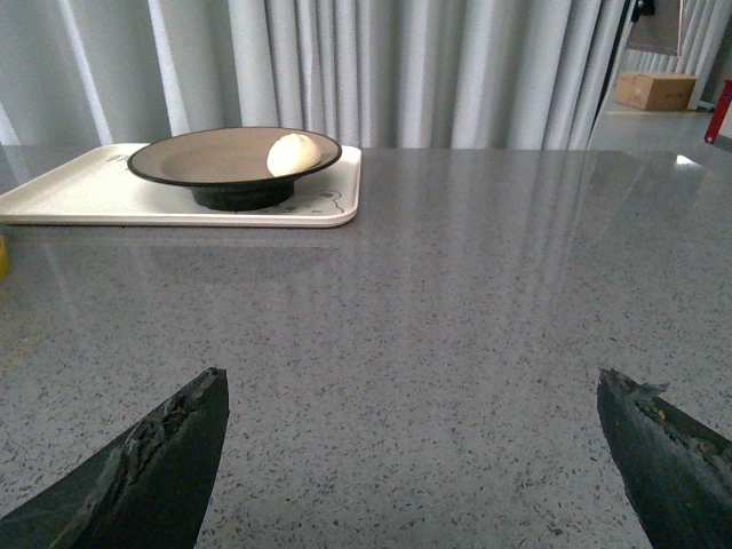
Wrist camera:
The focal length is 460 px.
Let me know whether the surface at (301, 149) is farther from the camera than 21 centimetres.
yep
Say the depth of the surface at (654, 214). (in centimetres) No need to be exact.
49
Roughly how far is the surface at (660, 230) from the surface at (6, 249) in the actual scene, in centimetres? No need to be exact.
62
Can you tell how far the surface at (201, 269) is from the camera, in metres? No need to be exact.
0.38
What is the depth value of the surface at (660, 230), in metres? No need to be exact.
0.45
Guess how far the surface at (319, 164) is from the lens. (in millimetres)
481
